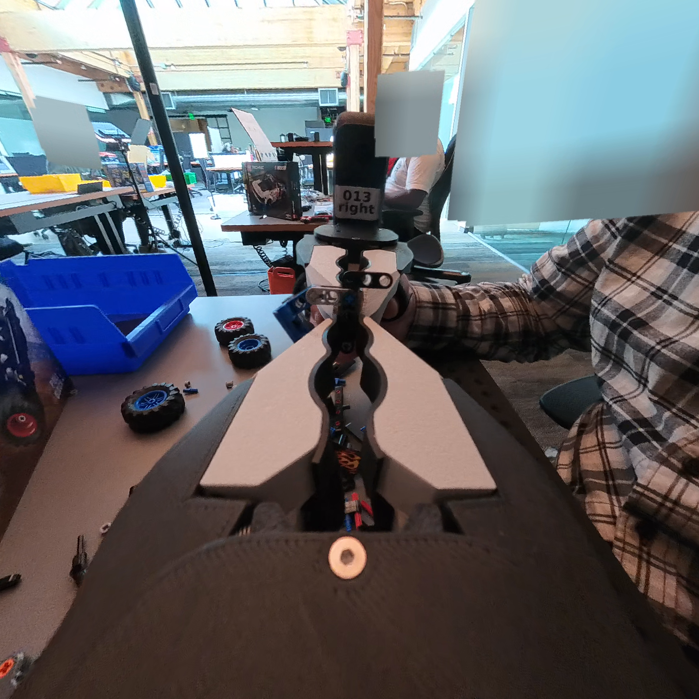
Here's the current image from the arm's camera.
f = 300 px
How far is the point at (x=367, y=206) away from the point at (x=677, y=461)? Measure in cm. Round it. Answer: 29 cm.
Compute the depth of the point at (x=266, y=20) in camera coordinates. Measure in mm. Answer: 4754 mm.
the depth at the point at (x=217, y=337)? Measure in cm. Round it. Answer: 45 cm.
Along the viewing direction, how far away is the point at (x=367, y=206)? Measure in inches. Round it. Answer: 10 in.
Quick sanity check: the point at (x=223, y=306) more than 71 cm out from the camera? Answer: No.
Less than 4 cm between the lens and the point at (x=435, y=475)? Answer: No.
